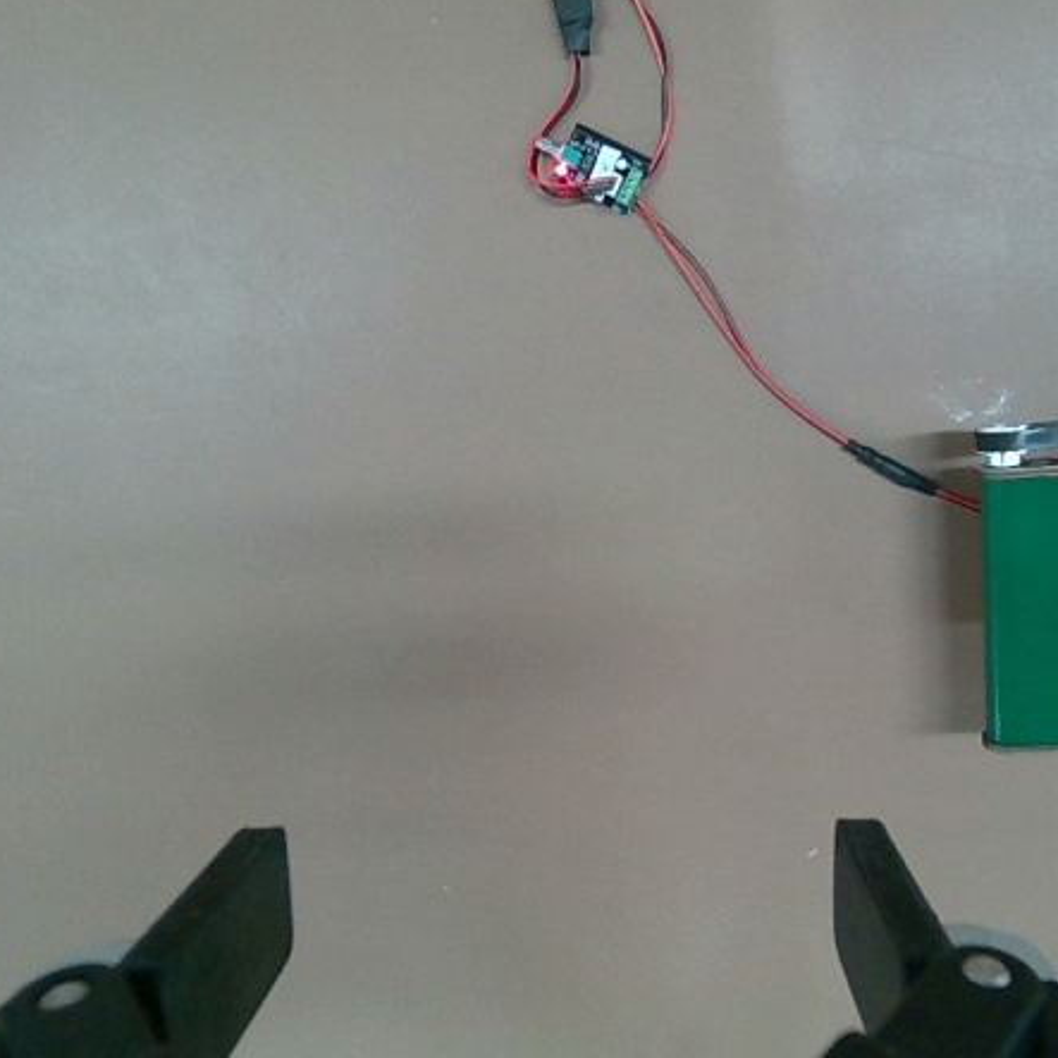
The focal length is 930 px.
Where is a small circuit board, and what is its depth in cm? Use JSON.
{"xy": [588, 156], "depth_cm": 52.8}
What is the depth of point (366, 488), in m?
0.59
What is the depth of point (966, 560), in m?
0.56
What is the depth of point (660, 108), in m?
0.53
